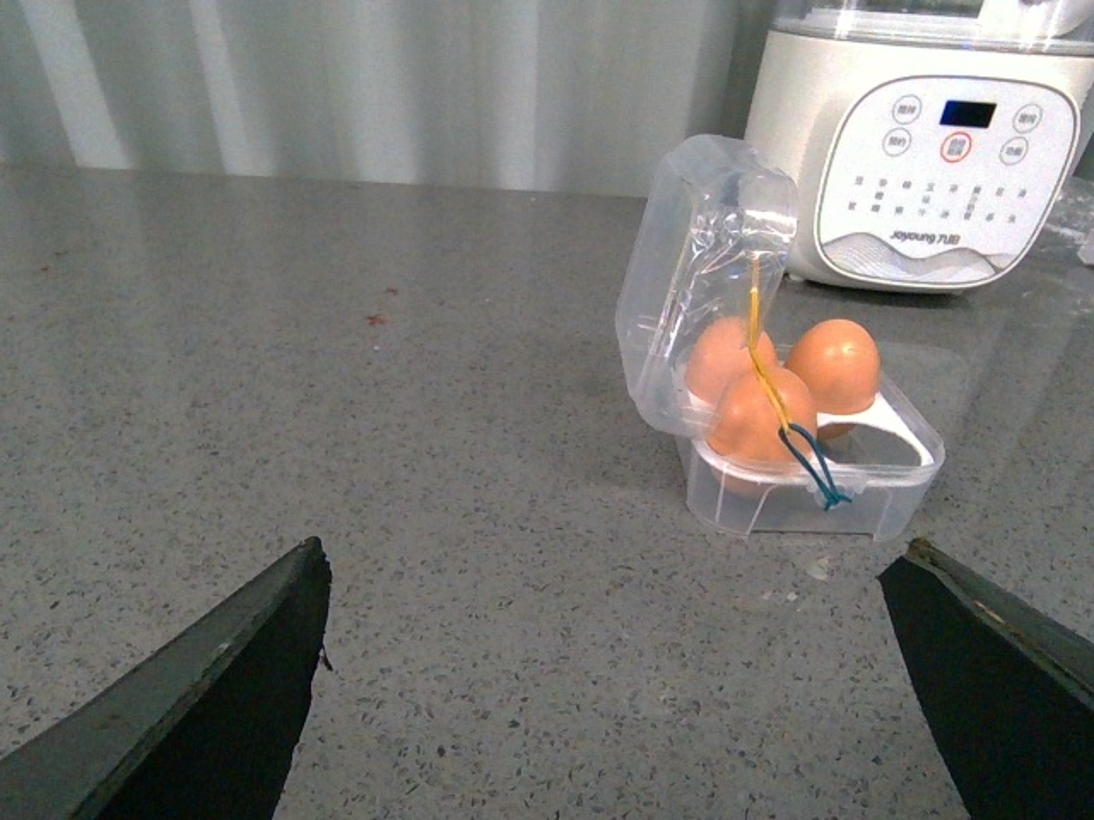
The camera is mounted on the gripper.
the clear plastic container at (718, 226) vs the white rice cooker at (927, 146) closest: the clear plastic container
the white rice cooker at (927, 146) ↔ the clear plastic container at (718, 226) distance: 311 millimetres
